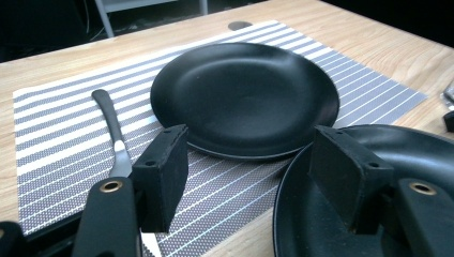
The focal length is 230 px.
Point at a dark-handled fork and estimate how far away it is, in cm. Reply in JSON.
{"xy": [115, 140], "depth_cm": 23.8}
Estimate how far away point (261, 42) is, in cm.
40.4
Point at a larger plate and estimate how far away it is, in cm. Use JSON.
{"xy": [428, 155], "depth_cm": 20.1}
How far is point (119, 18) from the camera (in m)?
1.820
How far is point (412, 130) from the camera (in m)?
0.207
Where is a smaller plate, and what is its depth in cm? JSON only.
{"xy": [246, 99], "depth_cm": 28.1}
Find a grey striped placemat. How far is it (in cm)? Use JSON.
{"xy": [58, 112], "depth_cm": 27.3}
